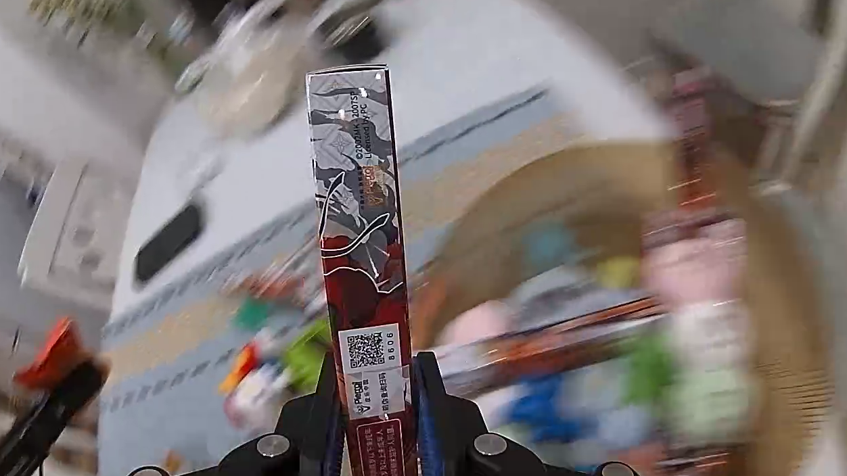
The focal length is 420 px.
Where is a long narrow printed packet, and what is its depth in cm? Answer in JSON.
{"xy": [363, 239], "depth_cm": 9.2}
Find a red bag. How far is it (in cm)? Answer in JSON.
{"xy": [55, 347], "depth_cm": 17.7}
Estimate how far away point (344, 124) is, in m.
0.09
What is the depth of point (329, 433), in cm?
8.4
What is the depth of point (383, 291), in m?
0.09
